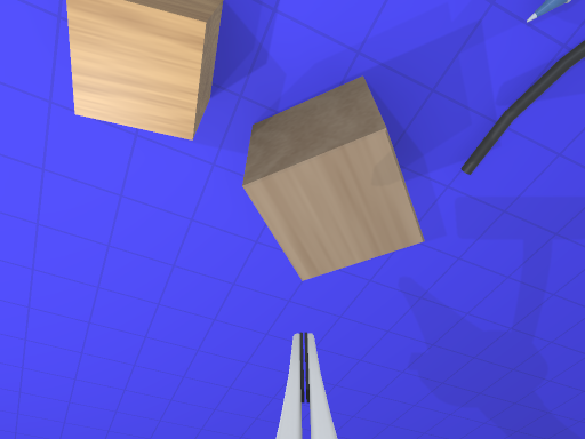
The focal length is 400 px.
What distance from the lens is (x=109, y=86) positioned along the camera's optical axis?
15.3 centimetres

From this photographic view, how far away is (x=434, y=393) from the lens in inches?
14.82

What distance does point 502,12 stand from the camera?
18.1 cm

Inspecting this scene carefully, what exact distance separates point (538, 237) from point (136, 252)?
10.32 inches

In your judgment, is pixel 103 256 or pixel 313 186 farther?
pixel 103 256

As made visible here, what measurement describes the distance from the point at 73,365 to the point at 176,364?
0.288 ft

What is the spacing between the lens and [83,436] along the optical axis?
1.387ft

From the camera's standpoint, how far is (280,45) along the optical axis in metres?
0.19

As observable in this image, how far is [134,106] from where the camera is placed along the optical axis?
0.519 ft

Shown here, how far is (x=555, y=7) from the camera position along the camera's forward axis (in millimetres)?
174

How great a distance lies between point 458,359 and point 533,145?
201mm

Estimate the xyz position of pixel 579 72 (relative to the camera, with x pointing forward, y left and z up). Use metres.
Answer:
(0.197, -0.140, 0.072)

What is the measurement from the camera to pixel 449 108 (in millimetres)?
208

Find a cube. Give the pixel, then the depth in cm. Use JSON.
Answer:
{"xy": [330, 182], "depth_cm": 16.3}

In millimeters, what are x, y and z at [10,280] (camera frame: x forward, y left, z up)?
(282, 197, -43)

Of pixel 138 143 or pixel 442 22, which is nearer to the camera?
pixel 442 22

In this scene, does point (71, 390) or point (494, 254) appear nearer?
point (494, 254)

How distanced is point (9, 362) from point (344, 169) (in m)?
0.35
